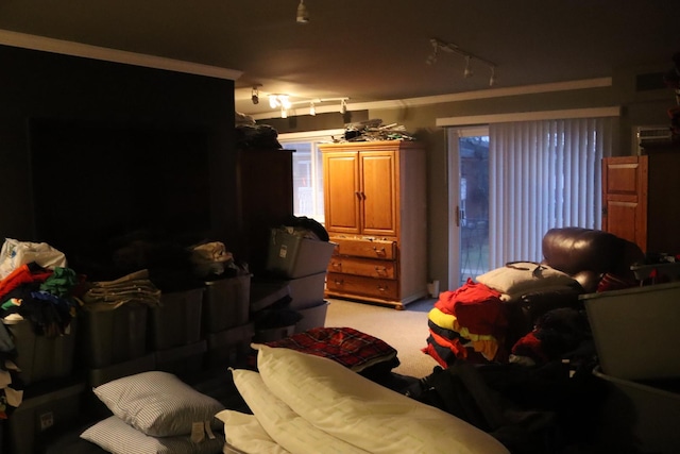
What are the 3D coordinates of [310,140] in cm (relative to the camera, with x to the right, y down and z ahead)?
(-38, -113, 746)

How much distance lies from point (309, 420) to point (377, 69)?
348 cm

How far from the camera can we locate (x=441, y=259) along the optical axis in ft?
21.5

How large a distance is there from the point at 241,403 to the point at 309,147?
5409 mm

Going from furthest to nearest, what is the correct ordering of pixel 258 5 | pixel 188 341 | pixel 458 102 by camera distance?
pixel 458 102, pixel 188 341, pixel 258 5

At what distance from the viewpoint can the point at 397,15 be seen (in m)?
2.96

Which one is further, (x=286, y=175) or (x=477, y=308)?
(x=286, y=175)

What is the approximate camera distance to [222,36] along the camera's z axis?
334 centimetres

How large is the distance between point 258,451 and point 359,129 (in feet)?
16.6

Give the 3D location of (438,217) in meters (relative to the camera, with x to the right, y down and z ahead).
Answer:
(1.13, -0.11, 6.55)

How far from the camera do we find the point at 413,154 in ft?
20.7

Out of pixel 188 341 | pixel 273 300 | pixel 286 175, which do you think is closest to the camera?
pixel 188 341

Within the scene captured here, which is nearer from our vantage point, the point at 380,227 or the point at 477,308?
the point at 477,308

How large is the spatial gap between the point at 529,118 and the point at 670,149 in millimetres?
2362

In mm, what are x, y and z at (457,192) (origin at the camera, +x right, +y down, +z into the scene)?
(1327, -384, 6426)

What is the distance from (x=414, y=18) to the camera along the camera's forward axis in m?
3.04

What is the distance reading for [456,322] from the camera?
4012mm

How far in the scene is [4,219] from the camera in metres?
3.24

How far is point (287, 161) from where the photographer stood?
191 inches

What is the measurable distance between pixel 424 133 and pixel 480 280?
2.58 meters

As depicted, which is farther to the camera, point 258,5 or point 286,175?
point 286,175

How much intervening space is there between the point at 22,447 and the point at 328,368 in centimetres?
176

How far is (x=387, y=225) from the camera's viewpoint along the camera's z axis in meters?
6.17
